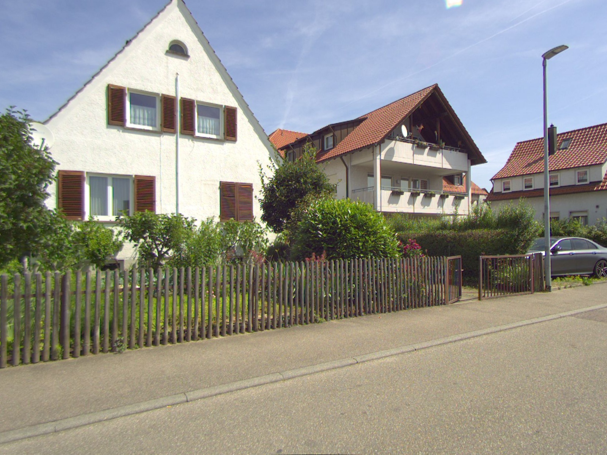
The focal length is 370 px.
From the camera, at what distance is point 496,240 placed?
36.6 feet

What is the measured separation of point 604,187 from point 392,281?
23.2m

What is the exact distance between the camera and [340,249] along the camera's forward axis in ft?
24.5

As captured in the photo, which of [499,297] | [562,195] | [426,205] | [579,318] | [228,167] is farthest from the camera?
[562,195]

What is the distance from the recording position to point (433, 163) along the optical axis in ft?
72.9

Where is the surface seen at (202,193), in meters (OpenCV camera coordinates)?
(-3.54, -1.15, 13.33)

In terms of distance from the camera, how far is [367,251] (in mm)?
7679

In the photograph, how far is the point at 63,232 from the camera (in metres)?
11.1

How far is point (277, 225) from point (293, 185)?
5.21 feet

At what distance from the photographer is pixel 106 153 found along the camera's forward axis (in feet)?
38.9

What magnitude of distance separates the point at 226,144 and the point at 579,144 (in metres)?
26.9

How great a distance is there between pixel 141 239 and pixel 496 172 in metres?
28.1

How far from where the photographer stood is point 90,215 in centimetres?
1137

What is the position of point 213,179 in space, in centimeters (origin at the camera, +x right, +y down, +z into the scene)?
(-321, -167, 1352)

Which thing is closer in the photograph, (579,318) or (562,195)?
(579,318)

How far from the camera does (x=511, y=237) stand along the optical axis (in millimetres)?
10899

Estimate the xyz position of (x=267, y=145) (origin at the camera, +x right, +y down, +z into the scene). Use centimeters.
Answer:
(-138, -307, 1462)

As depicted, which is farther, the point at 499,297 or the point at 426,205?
the point at 426,205

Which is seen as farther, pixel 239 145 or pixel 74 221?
pixel 239 145

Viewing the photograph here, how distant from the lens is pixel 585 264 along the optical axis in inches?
494

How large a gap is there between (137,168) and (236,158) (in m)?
3.38

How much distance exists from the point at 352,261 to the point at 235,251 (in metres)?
7.94

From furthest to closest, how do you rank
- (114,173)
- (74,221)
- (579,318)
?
(114,173), (74,221), (579,318)
